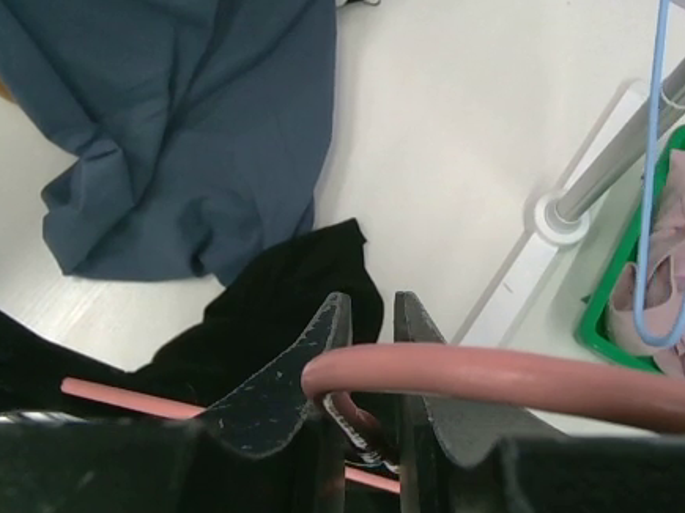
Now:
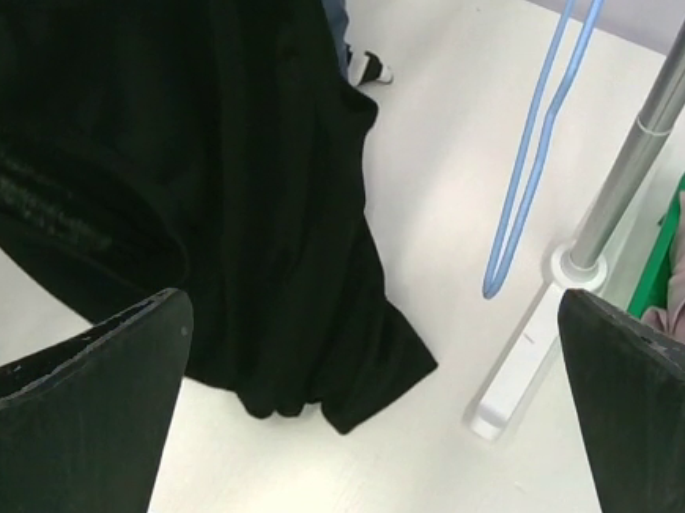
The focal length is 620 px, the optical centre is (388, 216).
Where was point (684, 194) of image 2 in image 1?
[674, 153]
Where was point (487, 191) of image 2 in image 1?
[473, 131]
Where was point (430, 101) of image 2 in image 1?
[419, 28]
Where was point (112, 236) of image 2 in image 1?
moved
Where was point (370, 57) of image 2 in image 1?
out of view
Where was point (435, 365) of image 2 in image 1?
hidden
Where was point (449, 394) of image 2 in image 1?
hidden
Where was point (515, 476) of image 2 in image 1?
hidden
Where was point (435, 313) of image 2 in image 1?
[415, 256]
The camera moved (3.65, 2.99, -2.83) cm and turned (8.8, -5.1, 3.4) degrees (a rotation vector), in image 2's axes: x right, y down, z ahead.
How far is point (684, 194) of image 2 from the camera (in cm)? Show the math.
In image 1: (674, 153)
Lens distortion: small
Corrected for the turn = (674, 153) rotated by (-8.8, 5.1, -3.4) degrees = (740, 229)
Shift in x = 740 - 684 = 56 px
Pixels from centre = 740 - 388 = 352 px
Depth = (focal length * move right - pixels from centre * move ahead) / shift = (620 * 3.65 - 352 * (-2.83)) / 56 = (2263 - (-996.16)) / 56 = 3259.16 / 56 = 58.2 cm
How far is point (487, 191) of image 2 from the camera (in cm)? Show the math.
In image 1: (473, 131)
Lens distortion: small
Corrected for the turn = (473, 131) rotated by (-8.8, 5.1, -3.4) degrees = (527, 220)
Shift in x = 527 - 487 = 40 px
Pixels from centre = 527 - 388 = 139 px
Depth = (focal length * move right - pixels from centre * move ahead) / shift = (620 * 3.65 - 139 * (-2.83)) / 40 = (2263 - (-393.37)) / 40 = 2656.37 / 40 = 66.4 cm
